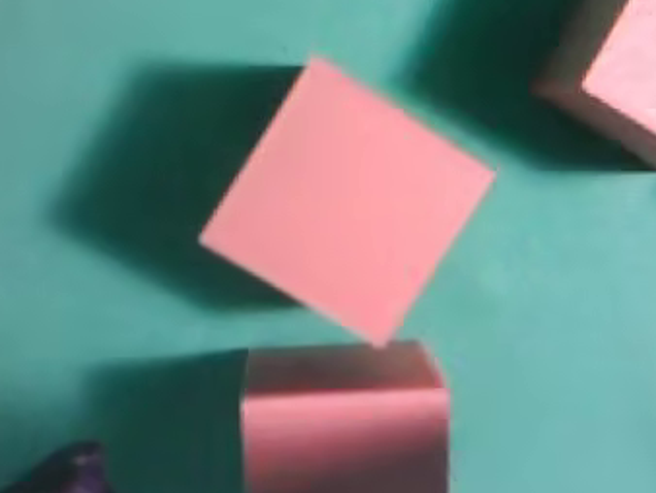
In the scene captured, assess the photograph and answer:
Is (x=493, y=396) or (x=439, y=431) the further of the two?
(x=493, y=396)

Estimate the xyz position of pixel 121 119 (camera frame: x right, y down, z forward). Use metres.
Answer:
(-0.033, -0.020, 0.158)

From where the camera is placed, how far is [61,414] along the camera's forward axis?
6.51 inches

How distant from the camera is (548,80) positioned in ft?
0.49

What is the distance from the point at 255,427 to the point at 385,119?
4.7 cm

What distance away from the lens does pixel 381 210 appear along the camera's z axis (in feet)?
0.43

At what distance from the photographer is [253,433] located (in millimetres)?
137

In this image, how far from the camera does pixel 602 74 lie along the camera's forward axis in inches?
5.13

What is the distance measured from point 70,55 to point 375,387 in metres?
0.07

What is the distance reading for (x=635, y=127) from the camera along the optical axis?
137 mm

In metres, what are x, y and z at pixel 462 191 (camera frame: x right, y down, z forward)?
(0.019, -0.008, 0.130)

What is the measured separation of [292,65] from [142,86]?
24 mm

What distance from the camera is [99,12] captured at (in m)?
0.15

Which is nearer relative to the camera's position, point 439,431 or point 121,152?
point 439,431

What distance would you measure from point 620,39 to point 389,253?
1.74 inches

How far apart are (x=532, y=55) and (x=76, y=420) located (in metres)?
0.10

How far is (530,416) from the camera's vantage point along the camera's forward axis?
17.0 cm

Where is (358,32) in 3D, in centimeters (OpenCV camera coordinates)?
(0.5, -3.5, 15.7)

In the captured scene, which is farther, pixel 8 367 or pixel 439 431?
pixel 8 367

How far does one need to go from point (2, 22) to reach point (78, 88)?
0.01 metres

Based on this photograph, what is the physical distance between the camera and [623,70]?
13.0 cm
